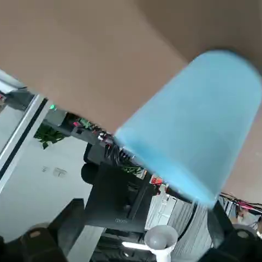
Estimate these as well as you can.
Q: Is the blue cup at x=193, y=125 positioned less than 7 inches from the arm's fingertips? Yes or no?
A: yes
